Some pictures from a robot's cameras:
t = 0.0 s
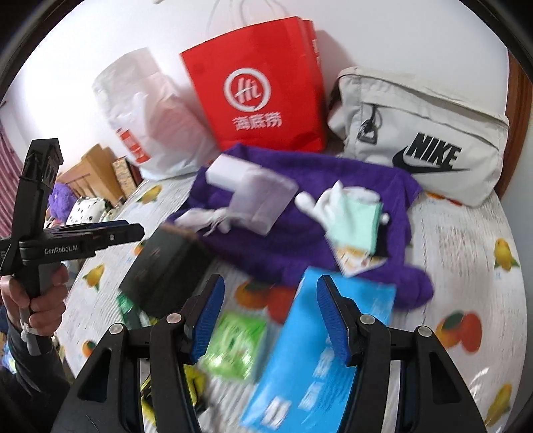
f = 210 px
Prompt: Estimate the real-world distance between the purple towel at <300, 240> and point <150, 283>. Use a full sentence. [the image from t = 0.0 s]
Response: As the crow flies, the purple towel at <300, 240> to point <150, 283> is 0.194 m.

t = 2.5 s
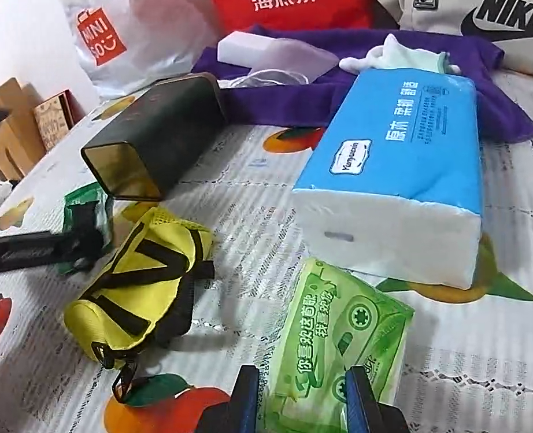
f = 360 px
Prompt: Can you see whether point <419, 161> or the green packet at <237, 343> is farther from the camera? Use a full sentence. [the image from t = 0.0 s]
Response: Between point <419, 161> and the green packet at <237, 343>, the greater distance from the camera belongs to point <419, 161>.

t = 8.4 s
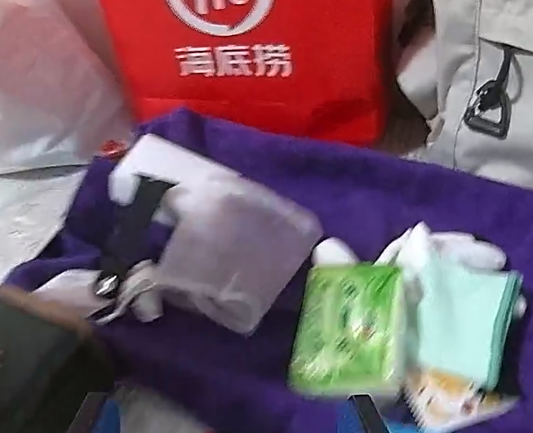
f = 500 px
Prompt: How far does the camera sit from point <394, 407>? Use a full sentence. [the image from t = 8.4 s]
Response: The distance between the lens and point <394, 407> is 0.237 m.

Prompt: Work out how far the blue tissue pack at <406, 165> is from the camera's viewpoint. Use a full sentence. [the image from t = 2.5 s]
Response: Along the camera's viewing axis, the blue tissue pack at <406, 165> is 0.152 m out.

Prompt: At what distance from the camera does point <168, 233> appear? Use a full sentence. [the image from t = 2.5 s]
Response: The camera sees point <168, 233> at a depth of 0.223 m.

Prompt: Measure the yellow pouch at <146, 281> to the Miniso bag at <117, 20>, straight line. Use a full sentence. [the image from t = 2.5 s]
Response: Taking depth into account, the yellow pouch at <146, 281> and the Miniso bag at <117, 20> are 0.448 m apart.

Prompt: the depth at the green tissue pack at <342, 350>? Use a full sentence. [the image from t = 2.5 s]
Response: The green tissue pack at <342, 350> sits 0.115 m from the camera.

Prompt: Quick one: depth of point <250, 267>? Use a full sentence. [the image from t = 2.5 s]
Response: The range from the camera to point <250, 267> is 0.210 m.

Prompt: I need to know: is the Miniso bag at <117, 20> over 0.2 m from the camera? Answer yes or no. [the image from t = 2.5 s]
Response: yes

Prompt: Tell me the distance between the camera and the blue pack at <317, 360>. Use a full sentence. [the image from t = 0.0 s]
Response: From where the picture was taken, the blue pack at <317, 360> is about 0.128 m away.

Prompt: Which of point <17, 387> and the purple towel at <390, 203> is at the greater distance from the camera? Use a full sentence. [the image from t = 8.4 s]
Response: Of point <17, 387> and the purple towel at <390, 203>, the more distant from the viewpoint is the purple towel at <390, 203>.

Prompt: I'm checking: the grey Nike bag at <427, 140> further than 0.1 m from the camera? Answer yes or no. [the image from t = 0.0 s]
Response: yes

